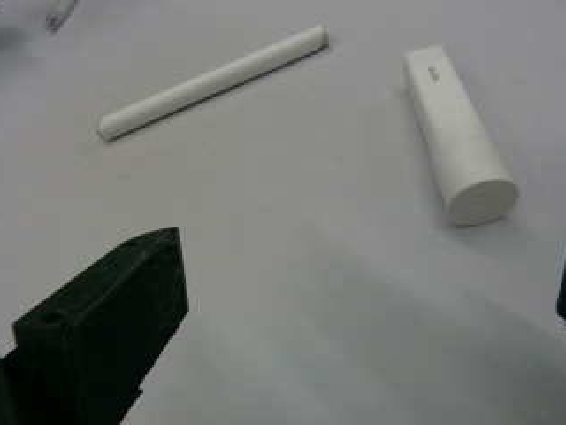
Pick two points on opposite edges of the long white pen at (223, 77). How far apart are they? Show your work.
Real size ≈ 14.6 cm
Edge pixels: (98, 132), (327, 33)
Size in the image = √((327 - 98)² + (132 - 33)²) = 249 px
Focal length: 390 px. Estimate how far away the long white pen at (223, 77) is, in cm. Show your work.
Distance from the camera = focal length × real size / size in the image = 390 × 14.6 / 249 = 22.9 cm
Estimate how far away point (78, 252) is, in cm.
17.8
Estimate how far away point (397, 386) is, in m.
0.117
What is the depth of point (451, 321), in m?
0.125
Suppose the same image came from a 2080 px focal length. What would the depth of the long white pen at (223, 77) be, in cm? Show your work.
Distance from the camera = focal length × real size / size in the image = 2080 × 14.6 / 249 = 122.0 cm
